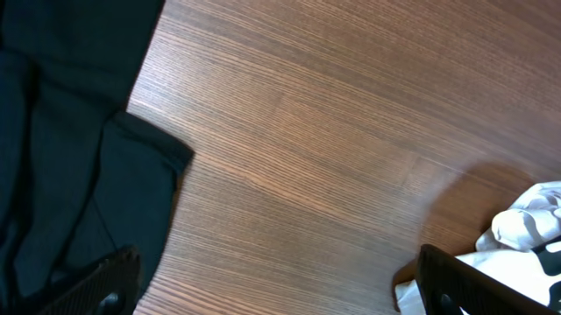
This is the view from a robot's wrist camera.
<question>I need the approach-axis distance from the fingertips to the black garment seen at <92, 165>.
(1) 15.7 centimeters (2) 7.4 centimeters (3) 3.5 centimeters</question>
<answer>(1) 15.7 centimeters</answer>
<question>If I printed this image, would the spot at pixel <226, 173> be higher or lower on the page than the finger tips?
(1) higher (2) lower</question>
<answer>(1) higher</answer>
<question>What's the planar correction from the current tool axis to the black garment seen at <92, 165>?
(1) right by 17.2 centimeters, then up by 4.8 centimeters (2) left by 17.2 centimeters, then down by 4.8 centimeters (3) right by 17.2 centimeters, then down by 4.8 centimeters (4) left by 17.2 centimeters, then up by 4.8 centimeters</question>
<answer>(2) left by 17.2 centimeters, then down by 4.8 centimeters</answer>
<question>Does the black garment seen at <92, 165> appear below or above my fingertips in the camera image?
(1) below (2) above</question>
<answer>(2) above</answer>
